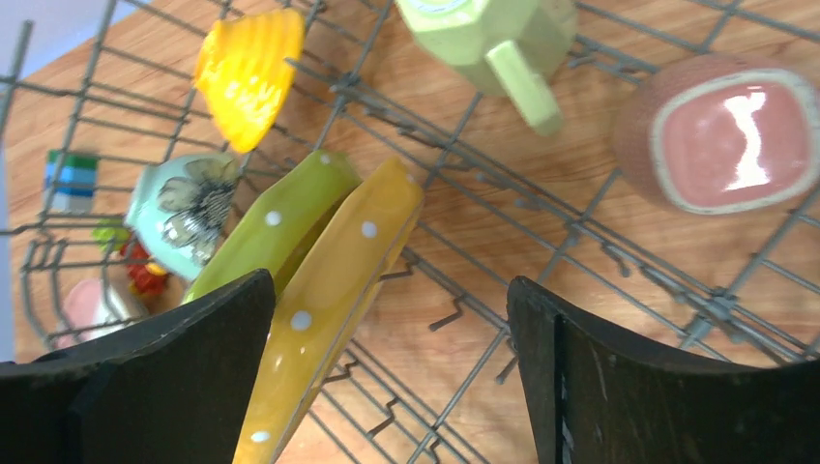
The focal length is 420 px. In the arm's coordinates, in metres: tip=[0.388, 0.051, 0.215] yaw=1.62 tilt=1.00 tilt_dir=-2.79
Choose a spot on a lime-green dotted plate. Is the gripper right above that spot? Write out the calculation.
Lime-green dotted plate: pixel (276, 227)
Spot straight below the gripper: (507, 265)
Offset right in the picture ≈ -0.065 m
Offset up in the picture ≈ 0.021 m
Picture right, in the arm's axes = (cos(yaw), sin(yaw)) = (cos(1.62), sin(1.62)) = (-0.049, 0.999)
Picture up, in the arm's axes = (-sin(yaw), cos(yaw)) = (-0.999, -0.049)
Move = offset right × picture right + offset up × picture up = -0.065 × (-0.049, 0.999) + 0.021 × (-0.999, -0.049) = (-0.018, -0.066) m
New position = tip + move = (0.388, 0.051) + (-0.018, -0.066) = (0.370, -0.015) m
Length of the move = √((-0.018)² + (-0.066)²) = 0.068 m
Lined up (within 0.02 m)? 0.068 ≥ 0.02, so no
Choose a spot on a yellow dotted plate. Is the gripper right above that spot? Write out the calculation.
Yellow dotted plate: pixel (337, 272)
Spot straight below the gripper: (507, 265)
Offset right in the picture ≈ -0.031 m
Offset up in the picture ≈ 0.002 m
Picture right, in the arm's axes = (cos(yaw), sin(yaw)) = (cos(1.62), sin(1.62)) = (-0.049, 0.999)
Picture up, in the arm's axes = (-sin(yaw), cos(yaw)) = (-0.999, -0.049)
Move = offset right × picture right + offset up × picture up = -0.031 × (-0.049, 0.999) + 0.002 × (-0.999, -0.049) = (0.000, -0.031) m
New position = tip + move = (0.388, 0.051) + (0.000, -0.031) = (0.388, 0.020) m
Length of the move = √(0.000² + (-0.031)²) = 0.031 m
Lined up (within 0.02 m)? 0.031 ≥ 0.02, so no
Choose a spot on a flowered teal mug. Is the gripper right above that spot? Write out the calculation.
Flowered teal mug: pixel (184, 208)
Spot straight below the gripper: (507, 265)
Offset right in the picture ≈ -0.222 m
Offset up in the picture ≈ 0.046 m
Picture right, in the arm's axes = (cos(yaw), sin(yaw)) = (cos(1.62), sin(1.62)) = (-0.049, 0.999)
Picture up, in the arm's axes = (-sin(yaw), cos(yaw)) = (-0.999, -0.049)
Move = offset right × picture right + offset up × picture up = -0.222 × (-0.049, 0.999) + 0.046 × (-0.999, -0.049) = (-0.035, -0.224) m
New position = tip + move = (0.388, 0.051) + (-0.035, -0.224) = (0.353, -0.173) m
Length of the move = √((-0.035)² + (-0.224)²) = 0.227 m
Lined up (within 0.02 m)? 0.227 ≥ 0.02, so no
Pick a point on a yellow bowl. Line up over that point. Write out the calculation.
Yellow bowl: pixel (247, 68)
Spot straight below the gripper: (507, 265)
Offset right in the picture ≈ -0.159 m
Offset up in the picture ≈ 0.145 m
Picture right, in the arm's axes = (cos(yaw), sin(yaw)) = (cos(1.62), sin(1.62)) = (-0.049, 0.999)
Picture up, in the arm's axes = (-sin(yaw), cos(yaw)) = (-0.999, -0.049)
Move = offset right × picture right + offset up × picture up = -0.159 × (-0.049, 0.999) + 0.145 × (-0.999, -0.049) = (-0.137, -0.166) m
New position = tip + move = (0.388, 0.051) + (-0.137, -0.166) = (0.251, -0.115) m
Length of the move = √((-0.137)² + (-0.166)²) = 0.215 m
Lined up already (within 0.02 m)? 0.215 ≥ 0.02, so no
